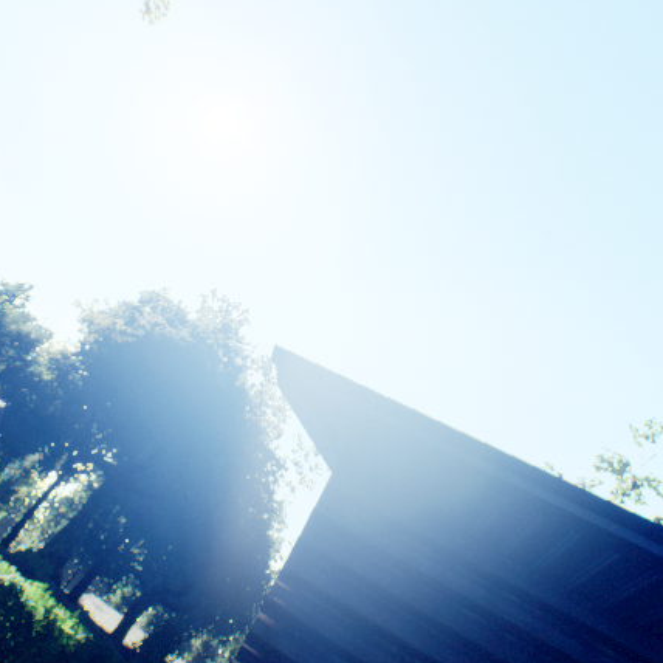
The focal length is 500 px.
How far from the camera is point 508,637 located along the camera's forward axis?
3819 mm

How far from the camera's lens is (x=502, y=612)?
3912 millimetres

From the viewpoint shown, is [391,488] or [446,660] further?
[391,488]

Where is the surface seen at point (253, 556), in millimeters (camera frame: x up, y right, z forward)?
(-24803, -8859, 58024)

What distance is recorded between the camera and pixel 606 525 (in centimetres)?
310

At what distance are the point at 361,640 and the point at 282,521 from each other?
66576 millimetres

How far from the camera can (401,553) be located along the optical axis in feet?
13.5

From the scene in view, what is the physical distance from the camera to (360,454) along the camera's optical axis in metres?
4.17

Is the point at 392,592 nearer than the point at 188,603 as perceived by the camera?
Yes

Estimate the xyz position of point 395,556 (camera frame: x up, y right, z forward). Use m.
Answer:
(-1.73, 0.49, 4.08)

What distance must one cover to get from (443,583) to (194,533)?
5605cm

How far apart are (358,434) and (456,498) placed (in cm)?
86

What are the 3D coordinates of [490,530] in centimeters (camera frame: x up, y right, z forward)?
(-150, 121, 402)

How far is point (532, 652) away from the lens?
377cm

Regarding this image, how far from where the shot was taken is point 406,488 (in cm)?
419

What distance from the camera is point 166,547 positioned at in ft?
188

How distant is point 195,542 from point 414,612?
59.5 m

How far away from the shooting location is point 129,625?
59371 millimetres

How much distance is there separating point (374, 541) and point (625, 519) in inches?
71.9

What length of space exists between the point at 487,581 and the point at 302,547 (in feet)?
4.67

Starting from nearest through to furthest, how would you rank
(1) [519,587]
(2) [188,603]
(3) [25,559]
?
(1) [519,587]
(3) [25,559]
(2) [188,603]

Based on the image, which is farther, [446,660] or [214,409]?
[214,409]

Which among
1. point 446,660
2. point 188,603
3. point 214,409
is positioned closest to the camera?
point 446,660
